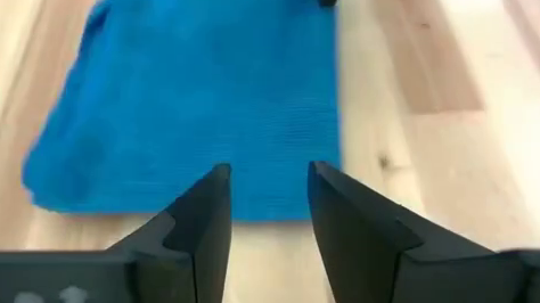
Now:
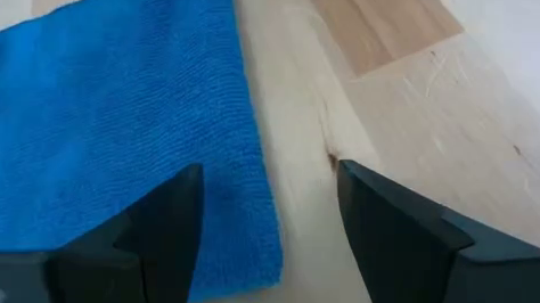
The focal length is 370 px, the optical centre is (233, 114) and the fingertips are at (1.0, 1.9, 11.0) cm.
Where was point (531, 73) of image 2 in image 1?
[518, 150]
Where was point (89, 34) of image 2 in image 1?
[222, 19]
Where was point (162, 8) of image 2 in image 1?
[283, 25]
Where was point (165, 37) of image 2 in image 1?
[283, 48]
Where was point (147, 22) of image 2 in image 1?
[270, 30]
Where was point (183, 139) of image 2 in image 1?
[288, 120]
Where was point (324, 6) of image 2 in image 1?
[398, 60]
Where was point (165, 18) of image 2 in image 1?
[285, 34]
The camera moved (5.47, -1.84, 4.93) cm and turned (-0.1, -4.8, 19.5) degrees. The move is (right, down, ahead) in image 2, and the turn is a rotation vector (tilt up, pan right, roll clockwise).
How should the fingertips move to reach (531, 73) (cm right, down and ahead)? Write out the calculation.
Same point in image 1: (518, 150)
Lens distortion: small
Corrected for the turn = (518, 150) rotated by (0.1, 4.8, -19.5) degrees = (566, 42)
Parallax in x = 566 - 531 = 35 px
Pixels from centre = 566 - 233 = 333 px
Depth = (focal length * move right - pixels from centre * move ahead) / parallax = (370 * 5.47 - 333 * 4.93) / 35 = (2023.9 - 1641.69) / 35 = 382.21 / 35 = 10.9 cm
Right of the camera = (x - centre x) * depth / focal length = (531 - 233) * 10.9 / 370 = 8.8 cm
Down from the camera = (y - centre y) * depth / focal length = (73 - 114) * 10.9 / 370 = -1.2 cm
Offset = (right, down, depth) - fingertips = (8.8, -1.2, 10.9) - (1.0, 1.9, 11.0) = (7.8, -3.1, -0.1) cm
Is that point where the fingertips would close? no
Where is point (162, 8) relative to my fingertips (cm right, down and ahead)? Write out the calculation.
Same point in image 1: (283, 25)
Lens distortion: small
Corrected for the turn = (283, 25) rotated by (0.1, 4.8, -19.5) degrees = (281, 6)
Parallax in x = 281 - 162 = 119 px
Pixels from centre = 281 - 233 = 48 px
Depth = (focal length * move right - pixels from centre * move ahead) / parallax = (370 * 5.47 - 48 * 4.93) / 119 = (2023.9 - 236.64) / 119 = 1787.26 / 119 = 15.0 cm
Right of the camera = (x - centre x) * depth / focal length = (162 - 233) * 15.0 / 370 = -2.9 cm
Down from the camera = (y - centre y) * depth / focal length = (8 - 114) * 15.0 / 370 = -4.3 cm
Offset = (right, down, depth) - fingertips = (-2.9, -4.3, 15.0) - (1.0, 1.9, 11.0) = (-3.9, -6.2, 4.0) cm
Is that point where the fingertips would close? no
